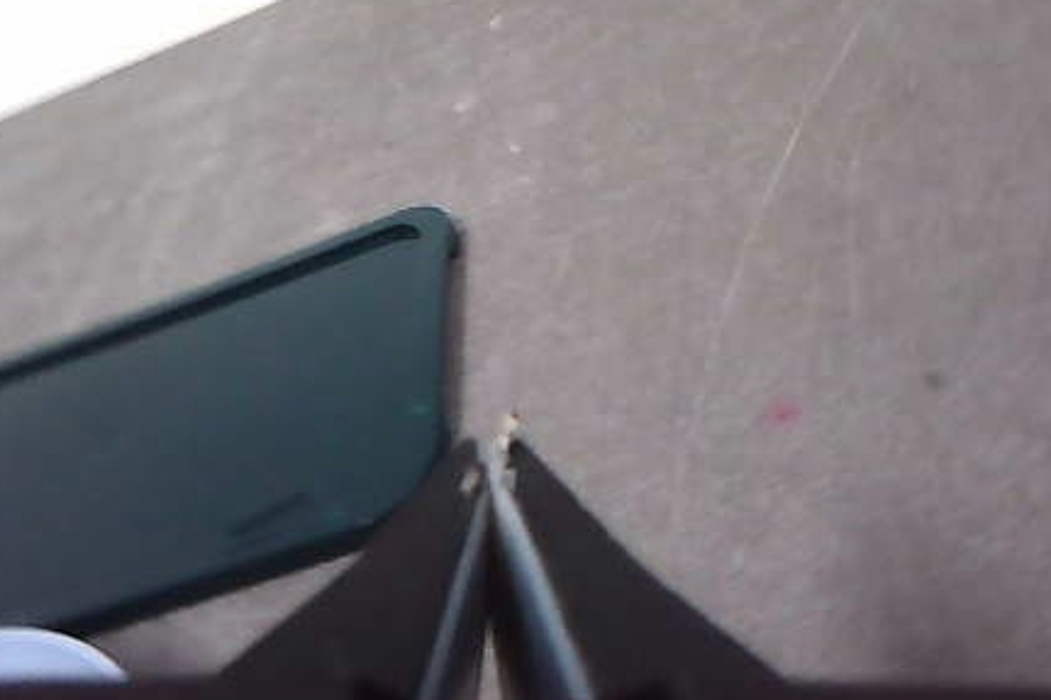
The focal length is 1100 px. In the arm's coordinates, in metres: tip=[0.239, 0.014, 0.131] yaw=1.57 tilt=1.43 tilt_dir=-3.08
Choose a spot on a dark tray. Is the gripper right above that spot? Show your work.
Dark tray: at (157, 442)
Spot straight below the gripper: below the image
Gap right in the image ≈ -0.169 m
Gap up in the image ≈ 0.205 m
Image right, in the arm's axes = (cos(yaw), sin(yaw)) = (cos(1.57), sin(1.57)) = (0.001, 1.000)
Image up, in the arm's axes = (-sin(yaw), cos(yaw)) = (-1.000, 0.001)
Move = gap right × image right + gap up × image up = -0.169 × (0.001, 1.000) + 0.205 × (-1.000, 0.001) = (-0.205, -0.169) m
Target = tip + move = (0.239, 0.014) + (-0.205, -0.169) = (0.034, -0.155) m
Distance to move = √((-0.205)² + (-0.169)²) = 0.266 m
Lined up (within 0.02 m)? 0.266 ≥ 0.02, so no
